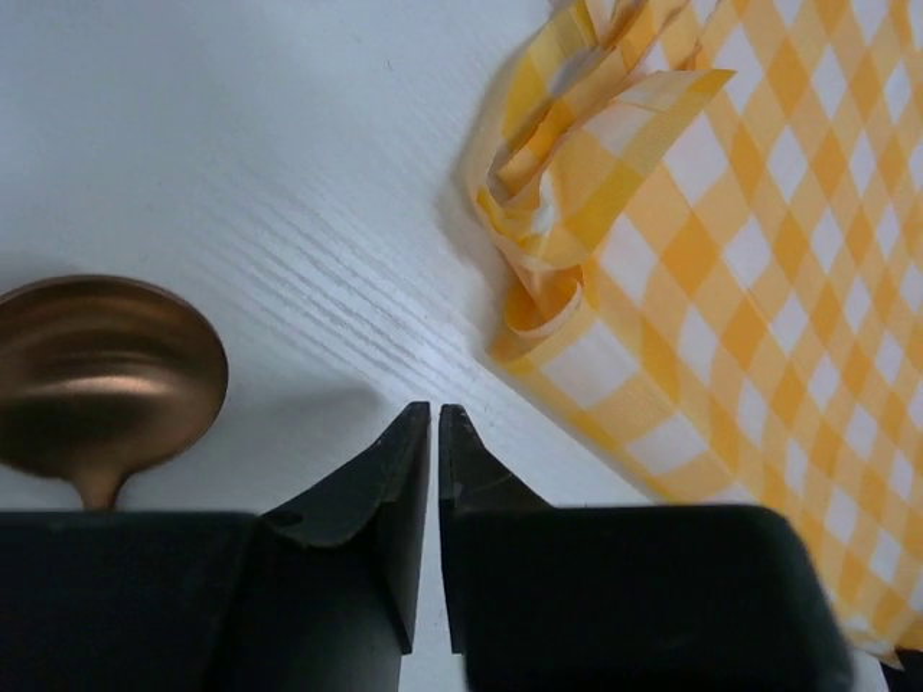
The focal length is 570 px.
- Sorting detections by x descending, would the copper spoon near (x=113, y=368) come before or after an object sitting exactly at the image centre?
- after
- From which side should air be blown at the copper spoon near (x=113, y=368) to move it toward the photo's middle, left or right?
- left
